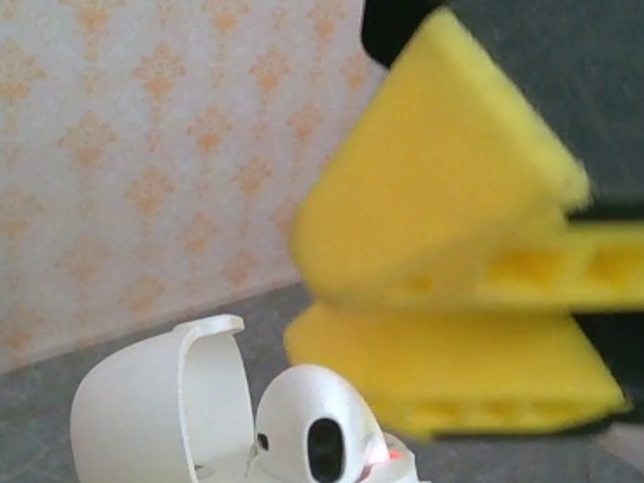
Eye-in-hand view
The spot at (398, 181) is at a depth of 9.0 centimeters.
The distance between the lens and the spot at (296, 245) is 9.9 centimeters.
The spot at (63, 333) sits 71.7 centimeters from the camera.
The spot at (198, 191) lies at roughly 77.3 centimeters from the camera.
